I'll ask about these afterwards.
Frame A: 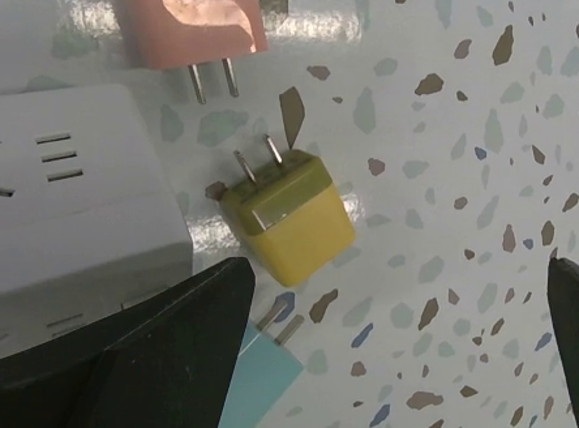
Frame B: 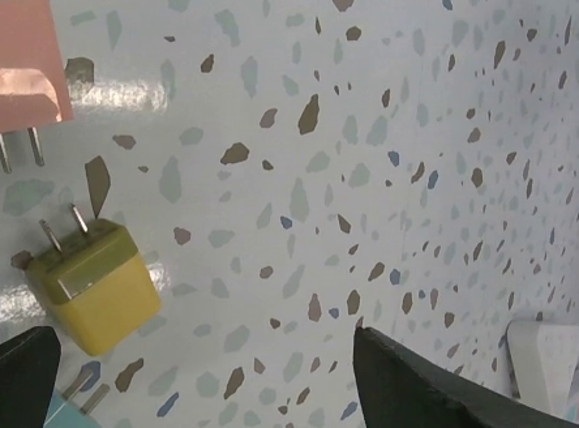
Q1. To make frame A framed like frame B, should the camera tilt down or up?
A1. Up

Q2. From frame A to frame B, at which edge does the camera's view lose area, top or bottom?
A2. Bottom

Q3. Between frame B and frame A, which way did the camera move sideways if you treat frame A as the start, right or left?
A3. Right

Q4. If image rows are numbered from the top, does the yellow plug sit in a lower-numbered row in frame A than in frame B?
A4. Yes

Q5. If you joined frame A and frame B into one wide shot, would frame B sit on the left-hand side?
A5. No

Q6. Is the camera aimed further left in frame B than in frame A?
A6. No

